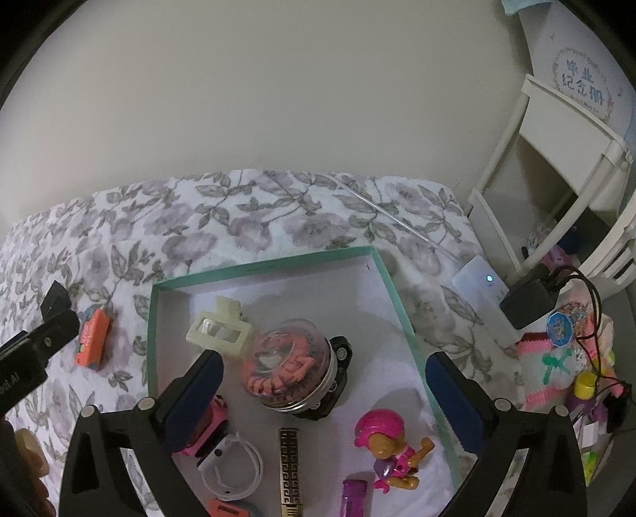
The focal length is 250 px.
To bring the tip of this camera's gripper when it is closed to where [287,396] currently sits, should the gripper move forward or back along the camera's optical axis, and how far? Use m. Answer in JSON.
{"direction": "forward", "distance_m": 0.020}

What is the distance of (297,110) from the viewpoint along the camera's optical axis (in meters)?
0.298

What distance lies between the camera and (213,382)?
92 millimetres

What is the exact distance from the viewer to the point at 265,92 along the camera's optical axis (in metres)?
0.268

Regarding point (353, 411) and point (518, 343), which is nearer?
point (353, 411)

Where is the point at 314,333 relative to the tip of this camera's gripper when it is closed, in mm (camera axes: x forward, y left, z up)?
(51, 7, -3)

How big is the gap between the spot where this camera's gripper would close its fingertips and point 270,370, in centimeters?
5.4

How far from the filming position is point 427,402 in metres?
0.188

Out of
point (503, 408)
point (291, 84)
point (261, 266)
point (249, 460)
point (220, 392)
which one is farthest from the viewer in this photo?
point (291, 84)

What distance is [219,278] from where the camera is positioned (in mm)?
231

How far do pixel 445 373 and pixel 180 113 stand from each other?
44.3 centimetres

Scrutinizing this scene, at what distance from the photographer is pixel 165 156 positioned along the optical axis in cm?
31.9

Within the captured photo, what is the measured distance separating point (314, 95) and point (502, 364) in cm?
43.8

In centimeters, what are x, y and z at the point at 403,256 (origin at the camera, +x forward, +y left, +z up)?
(29.2, -10.0, 2.9)

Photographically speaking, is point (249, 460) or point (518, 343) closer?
point (249, 460)

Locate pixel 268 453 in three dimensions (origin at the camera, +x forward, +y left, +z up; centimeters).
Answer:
(16.4, 4.5, -14.5)

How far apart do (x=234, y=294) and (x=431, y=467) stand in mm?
262

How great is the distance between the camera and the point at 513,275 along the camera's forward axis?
1.029 ft

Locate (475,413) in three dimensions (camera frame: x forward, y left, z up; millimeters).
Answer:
(60, -51, -44)

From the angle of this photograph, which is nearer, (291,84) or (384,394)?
(384,394)

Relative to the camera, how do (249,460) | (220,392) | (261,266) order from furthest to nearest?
1. (261,266)
2. (220,392)
3. (249,460)

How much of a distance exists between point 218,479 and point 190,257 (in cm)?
23.9

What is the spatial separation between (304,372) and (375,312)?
11.7cm

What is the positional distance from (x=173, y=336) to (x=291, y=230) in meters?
0.183

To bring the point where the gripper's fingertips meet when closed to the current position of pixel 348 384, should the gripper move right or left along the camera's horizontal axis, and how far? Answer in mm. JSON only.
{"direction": "right", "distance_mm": 22}

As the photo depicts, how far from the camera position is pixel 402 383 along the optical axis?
0.208 metres

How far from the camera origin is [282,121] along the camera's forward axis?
30.9 centimetres
